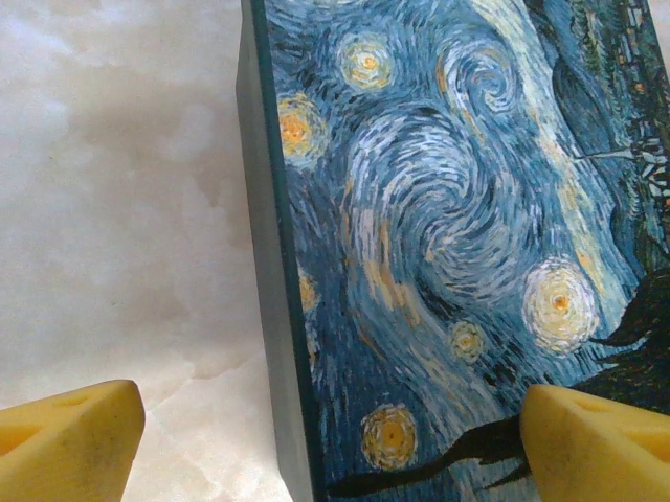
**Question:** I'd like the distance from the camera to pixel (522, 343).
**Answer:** It's 9.7 cm away.

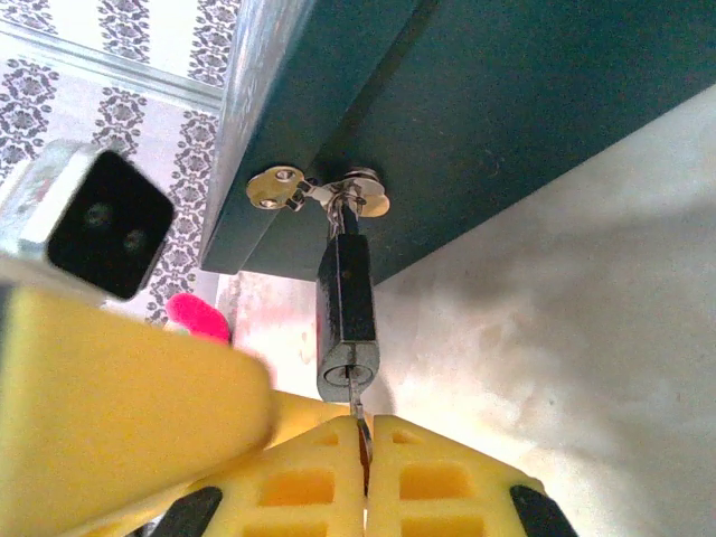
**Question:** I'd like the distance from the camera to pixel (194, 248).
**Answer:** It's 79.4 cm away.

